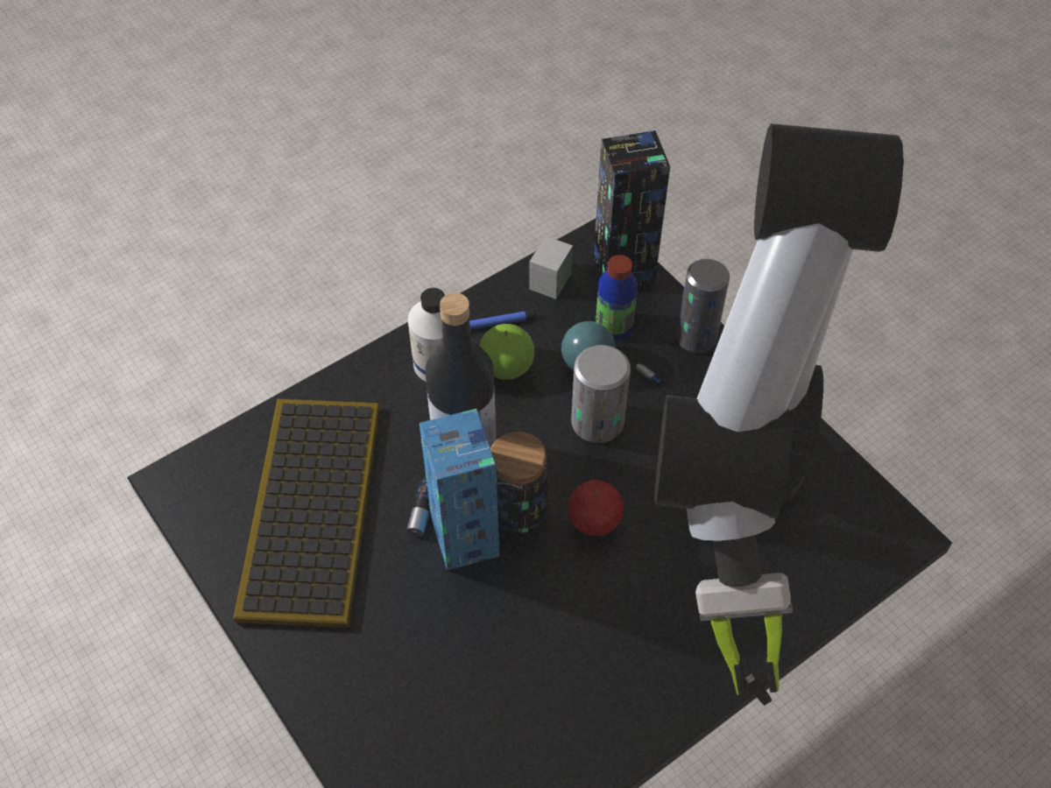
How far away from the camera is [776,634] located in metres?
1.176

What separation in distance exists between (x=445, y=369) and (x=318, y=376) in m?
0.317

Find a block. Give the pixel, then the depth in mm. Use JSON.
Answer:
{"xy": [550, 267], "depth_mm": 1624}

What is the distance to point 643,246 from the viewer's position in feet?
5.303

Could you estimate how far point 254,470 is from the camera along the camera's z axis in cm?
151.1

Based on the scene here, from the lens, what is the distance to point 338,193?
9.616 feet

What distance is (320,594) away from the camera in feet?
4.584

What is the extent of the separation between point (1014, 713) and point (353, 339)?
150.2cm

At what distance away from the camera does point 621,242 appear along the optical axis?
1601mm

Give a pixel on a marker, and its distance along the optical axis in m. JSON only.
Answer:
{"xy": [502, 320], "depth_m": 1.632}

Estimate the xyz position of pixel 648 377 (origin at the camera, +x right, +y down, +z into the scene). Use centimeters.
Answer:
(15.8, -2.1, 158.1)

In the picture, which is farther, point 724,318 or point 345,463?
point 724,318

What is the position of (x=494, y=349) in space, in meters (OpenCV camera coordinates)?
(-0.039, -0.055, 1.543)

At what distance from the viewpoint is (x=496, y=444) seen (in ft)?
4.545

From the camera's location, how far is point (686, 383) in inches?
62.43

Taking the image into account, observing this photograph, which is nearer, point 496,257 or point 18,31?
point 496,257

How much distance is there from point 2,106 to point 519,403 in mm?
2149

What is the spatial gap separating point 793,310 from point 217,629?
5.012 ft
